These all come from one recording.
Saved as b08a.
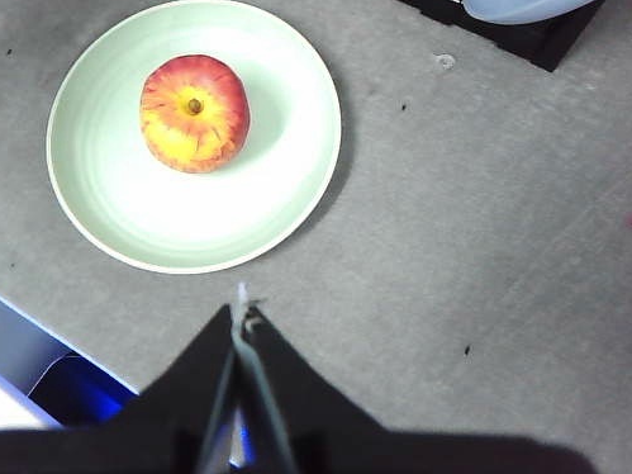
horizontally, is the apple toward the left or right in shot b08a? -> Left.
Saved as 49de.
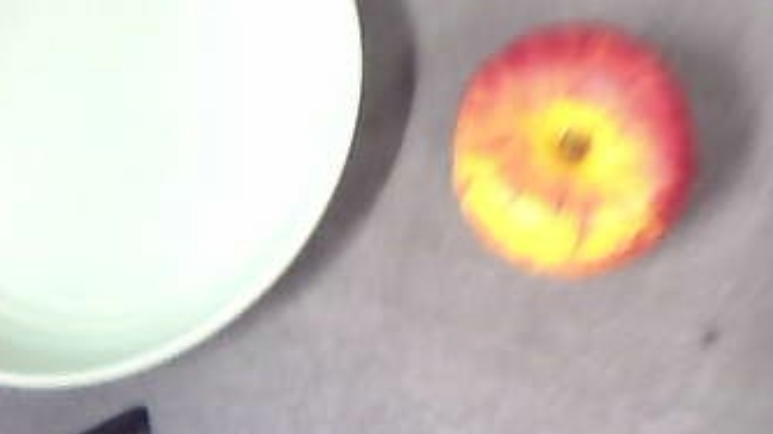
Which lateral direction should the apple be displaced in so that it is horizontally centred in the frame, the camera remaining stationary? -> Left.
